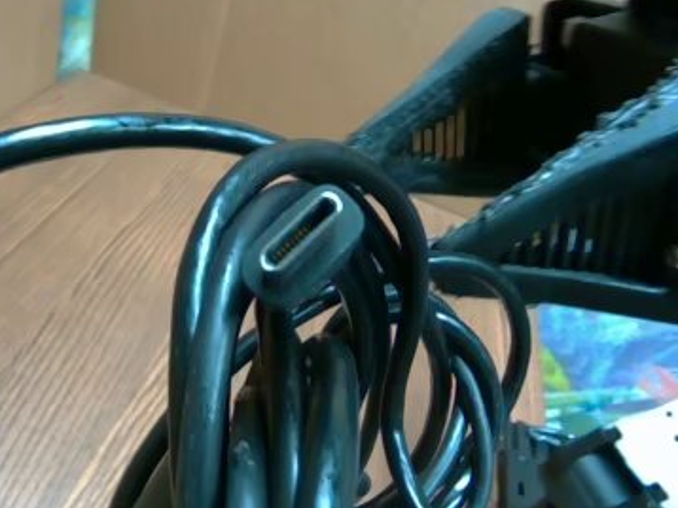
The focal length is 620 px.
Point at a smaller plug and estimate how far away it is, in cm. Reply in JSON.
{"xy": [300, 237], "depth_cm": 8.8}
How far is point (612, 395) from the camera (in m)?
1.113
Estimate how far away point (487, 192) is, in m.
0.216
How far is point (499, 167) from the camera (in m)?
0.214
